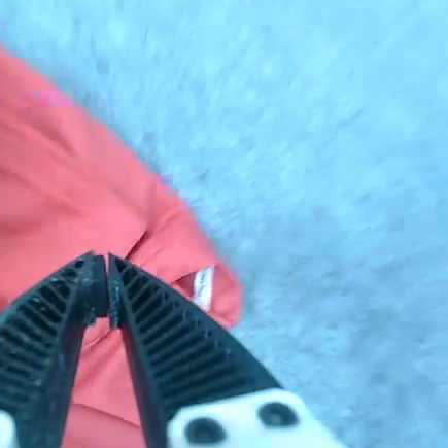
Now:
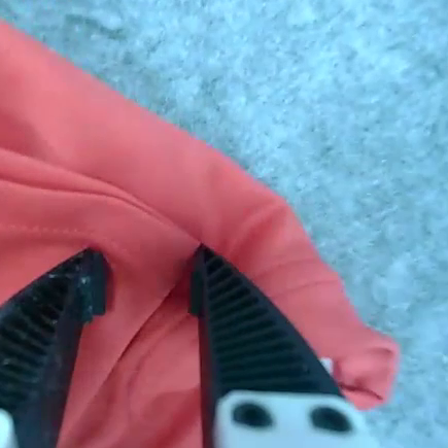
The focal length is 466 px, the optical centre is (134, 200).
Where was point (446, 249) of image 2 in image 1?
[277, 235]
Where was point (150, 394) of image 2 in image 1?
hidden
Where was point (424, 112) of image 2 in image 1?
[261, 157]
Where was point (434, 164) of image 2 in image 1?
[267, 185]
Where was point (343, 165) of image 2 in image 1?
[222, 179]
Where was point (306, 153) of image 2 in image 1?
[204, 170]
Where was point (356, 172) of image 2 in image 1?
[229, 184]
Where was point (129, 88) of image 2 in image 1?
[120, 123]
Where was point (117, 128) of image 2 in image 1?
[112, 139]
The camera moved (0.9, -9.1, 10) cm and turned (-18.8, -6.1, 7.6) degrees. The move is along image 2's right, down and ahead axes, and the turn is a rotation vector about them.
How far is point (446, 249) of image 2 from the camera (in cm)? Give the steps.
In image 1: (277, 235)
Lens distortion: small
With the camera's turn undone = (277, 235) rotated by (18.8, 6.1, -7.6) degrees = (333, 53)
Shift in y = 53 − 249 = -196 px
Pixels from centre = 53 − 200 = -147 px
Depth = (focal length × move down − pixels from centre × move ahead) / shift = (466 × (-9.1) − (-147) × 10) / (-196) = (-4240.6 − (-1470)) / (-196) = -2770.6 / (-196) = 14.1 cm
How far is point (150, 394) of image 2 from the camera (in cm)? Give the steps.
In image 1: hidden, so can't triangulate
Estimated depth ≈ 15.6 cm
